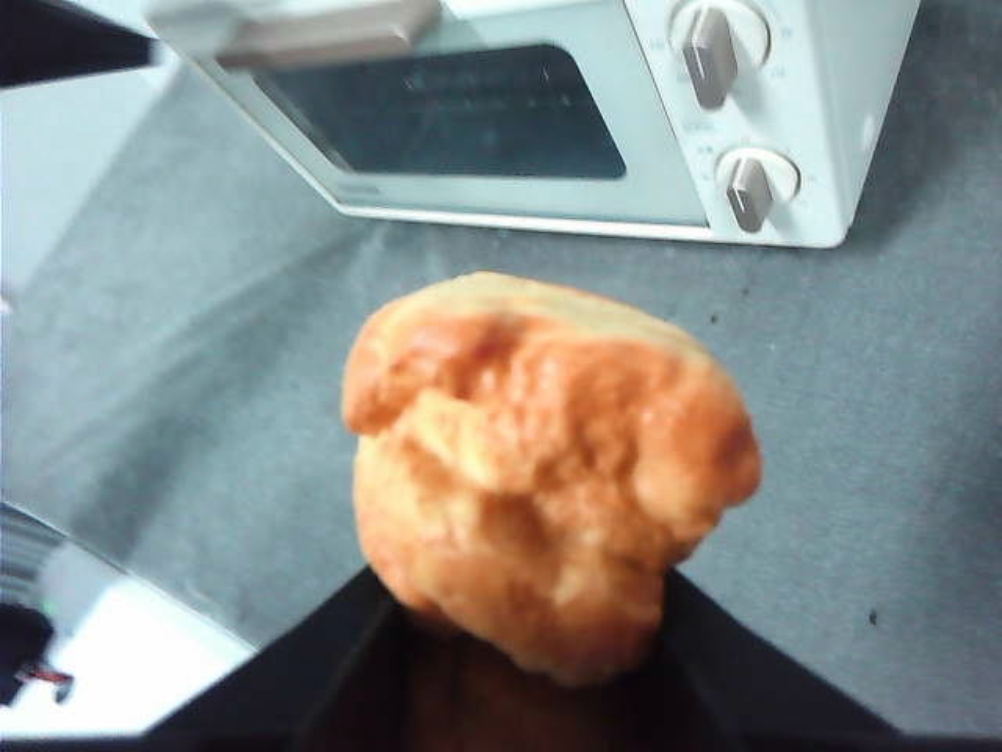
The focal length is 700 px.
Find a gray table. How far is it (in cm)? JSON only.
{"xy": [877, 441], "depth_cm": 31.8}
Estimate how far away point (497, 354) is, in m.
0.081
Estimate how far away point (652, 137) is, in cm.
32.3
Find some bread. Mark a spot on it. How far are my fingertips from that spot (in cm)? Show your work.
Where the fingertips would meet: pixel (519, 543), depth ≈ 12.3 cm
Bread: pixel (540, 472), depth ≈ 7.7 cm
Ahead = object depth - fingertip depth = 7.7 - 12.3 = -4.6 cm
Right of the fingertips ≈ 0.2 cm
Down from the fingertips ≈ -1.9 cm
Total distance = √(ahead² + right² + down²) = √((-4.6)² + 0.2² + (-1.9)²) = 5.0 cm
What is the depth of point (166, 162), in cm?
77.3
